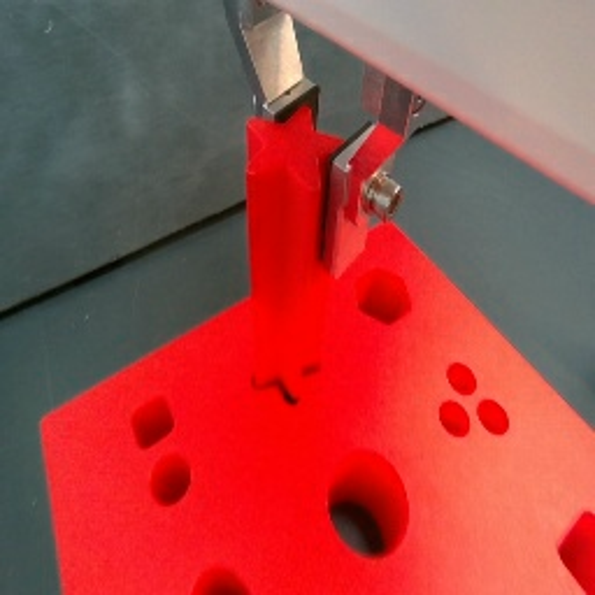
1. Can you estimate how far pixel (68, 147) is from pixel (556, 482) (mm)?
about 349 mm
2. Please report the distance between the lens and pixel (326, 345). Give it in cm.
about 20.3 cm
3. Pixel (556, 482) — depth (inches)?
about 6.5 in
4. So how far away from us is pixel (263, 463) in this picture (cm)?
about 16.7 cm
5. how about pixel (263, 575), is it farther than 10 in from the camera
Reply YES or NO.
NO
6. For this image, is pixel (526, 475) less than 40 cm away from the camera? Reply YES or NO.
YES
